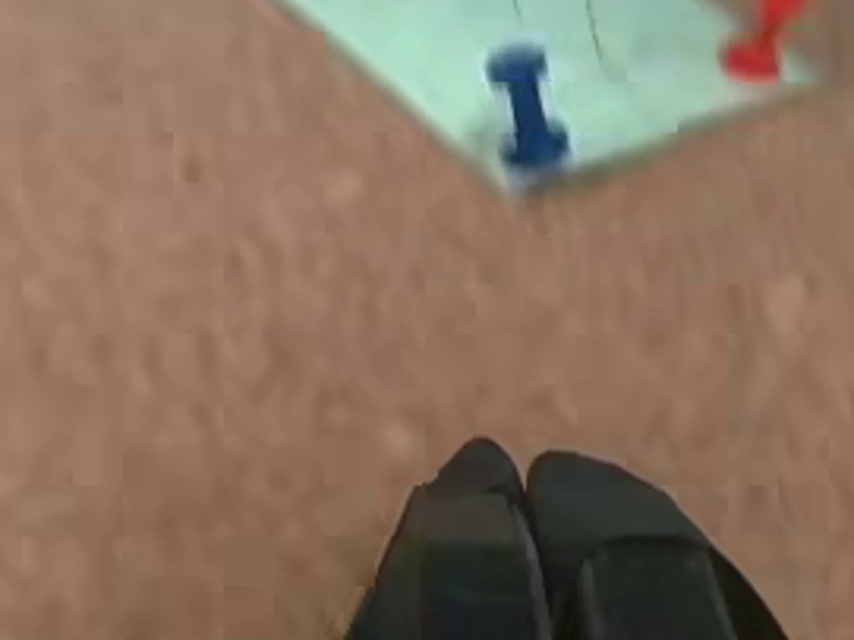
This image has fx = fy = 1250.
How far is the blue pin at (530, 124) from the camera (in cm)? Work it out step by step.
True size ≈ 1.5 cm
Endpoints: (513, 42), (541, 171)
Size in pixels = √((541 - 513)² + (171 - 42)²) = 132 px
Distance from the camera = focal length × true size / size in pixels = 1250 × 1.5 / 132 = 14.2 cm
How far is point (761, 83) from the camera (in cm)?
15.7
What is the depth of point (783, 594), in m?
0.105
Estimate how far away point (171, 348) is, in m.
0.119
